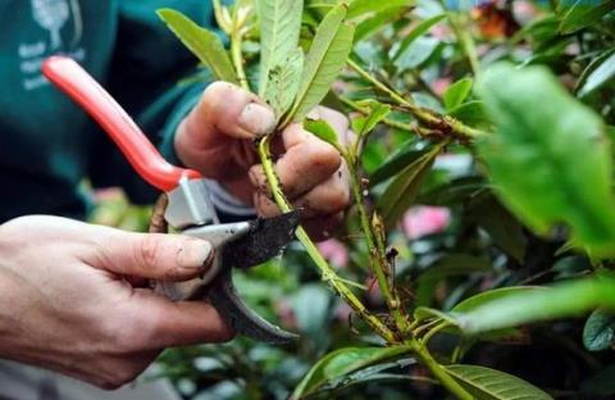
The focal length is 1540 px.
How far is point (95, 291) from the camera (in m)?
0.88
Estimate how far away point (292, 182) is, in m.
0.91
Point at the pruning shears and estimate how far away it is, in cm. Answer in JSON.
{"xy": [186, 208], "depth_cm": 88.3}
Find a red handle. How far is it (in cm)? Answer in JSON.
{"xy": [114, 123], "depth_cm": 94.1}
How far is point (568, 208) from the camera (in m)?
0.52
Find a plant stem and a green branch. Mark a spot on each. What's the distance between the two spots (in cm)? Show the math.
Plant stem: at (315, 253), depth ≈ 78.6 cm
Green branch: at (420, 112), depth ≈ 84.7 cm
Gap across the image ≈ 9.5 cm
Depth gap = 84.7 − 78.6 = 6.1 cm
Straight-line distance = √(gap across the image² + depth gap²) = √(9.5² + 6.1²) = 11.3 cm
